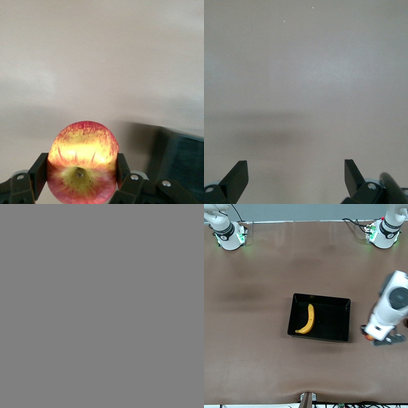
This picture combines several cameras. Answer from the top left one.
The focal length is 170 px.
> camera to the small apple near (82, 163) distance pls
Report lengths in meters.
0.130 meters
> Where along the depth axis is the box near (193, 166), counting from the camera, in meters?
0.337 meters
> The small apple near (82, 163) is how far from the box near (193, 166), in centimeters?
29.7 centimeters
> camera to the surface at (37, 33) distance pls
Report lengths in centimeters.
33.5 centimeters
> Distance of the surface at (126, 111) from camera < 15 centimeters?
No
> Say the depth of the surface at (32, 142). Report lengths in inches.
13.7 inches
